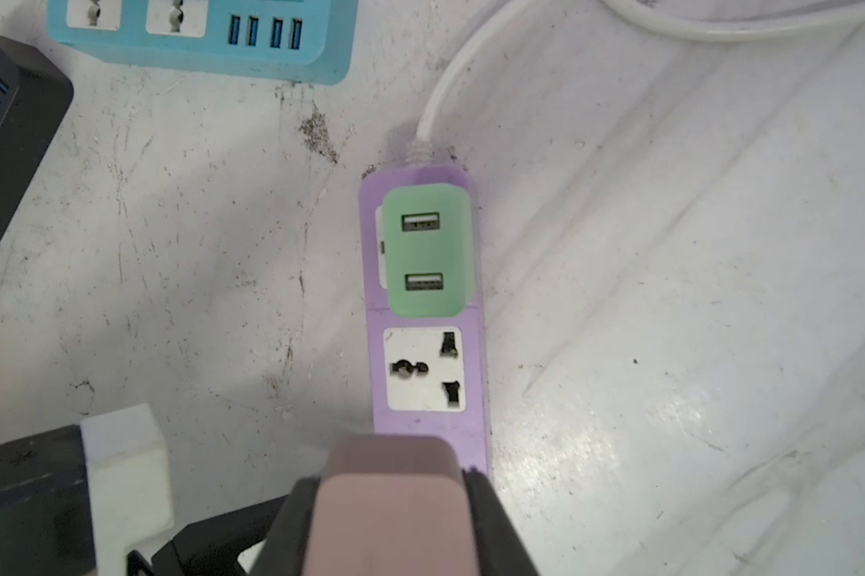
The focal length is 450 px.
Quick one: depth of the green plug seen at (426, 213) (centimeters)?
14.3 cm, roughly.

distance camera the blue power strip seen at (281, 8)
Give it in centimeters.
Roughly 20.2 cm.

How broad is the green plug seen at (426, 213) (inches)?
I'd put it at 1.1 in.

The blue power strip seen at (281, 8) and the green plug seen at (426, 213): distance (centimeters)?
They're about 12.3 cm apart.

